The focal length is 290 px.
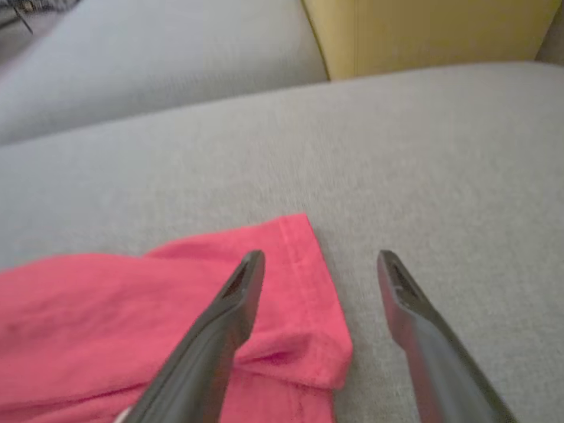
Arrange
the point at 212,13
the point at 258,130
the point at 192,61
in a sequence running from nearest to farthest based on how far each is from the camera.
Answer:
the point at 258,130 → the point at 192,61 → the point at 212,13

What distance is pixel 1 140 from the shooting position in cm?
50.8

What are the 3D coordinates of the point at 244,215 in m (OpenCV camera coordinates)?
(-0.025, 0.003, 0.204)

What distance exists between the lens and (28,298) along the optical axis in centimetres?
16.4

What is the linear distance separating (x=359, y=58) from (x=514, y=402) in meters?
0.419

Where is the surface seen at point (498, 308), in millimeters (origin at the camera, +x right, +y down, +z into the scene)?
(113, 50, 136)

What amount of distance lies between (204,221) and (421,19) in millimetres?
364

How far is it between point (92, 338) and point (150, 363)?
38 millimetres

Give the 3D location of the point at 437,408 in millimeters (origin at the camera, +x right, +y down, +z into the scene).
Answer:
(33, 42, 56)

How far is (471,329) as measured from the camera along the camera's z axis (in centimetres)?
13.2

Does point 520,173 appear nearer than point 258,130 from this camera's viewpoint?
Yes

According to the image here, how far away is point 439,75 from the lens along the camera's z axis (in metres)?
0.295

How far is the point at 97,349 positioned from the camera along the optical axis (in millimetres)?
147

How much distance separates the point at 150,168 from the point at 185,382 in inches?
8.91

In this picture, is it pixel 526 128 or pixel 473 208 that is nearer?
pixel 473 208

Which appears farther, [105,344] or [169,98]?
[169,98]

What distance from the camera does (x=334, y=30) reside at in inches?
16.54

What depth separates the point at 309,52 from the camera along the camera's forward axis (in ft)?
1.583

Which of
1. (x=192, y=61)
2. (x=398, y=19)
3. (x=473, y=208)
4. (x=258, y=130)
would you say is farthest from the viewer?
(x=192, y=61)

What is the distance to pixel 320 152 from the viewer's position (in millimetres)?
233

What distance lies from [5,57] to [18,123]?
1.898 metres

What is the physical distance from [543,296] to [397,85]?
22.9cm

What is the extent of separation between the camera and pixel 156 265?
0.546ft
